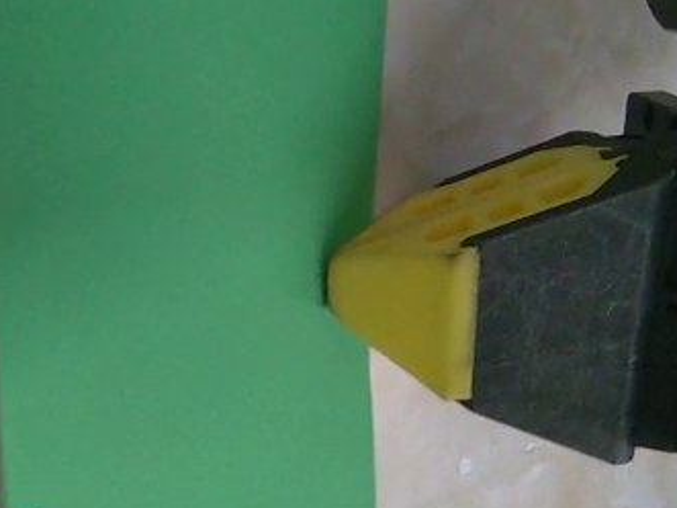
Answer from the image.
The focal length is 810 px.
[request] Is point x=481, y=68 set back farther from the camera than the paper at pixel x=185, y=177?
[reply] Yes.
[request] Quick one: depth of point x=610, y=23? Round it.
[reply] 28 cm.
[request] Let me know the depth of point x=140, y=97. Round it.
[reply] 14 cm.
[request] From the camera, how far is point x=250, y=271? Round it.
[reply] 17 cm.
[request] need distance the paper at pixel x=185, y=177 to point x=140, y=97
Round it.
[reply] 2 cm.
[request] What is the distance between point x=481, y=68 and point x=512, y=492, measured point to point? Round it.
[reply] 13 cm.
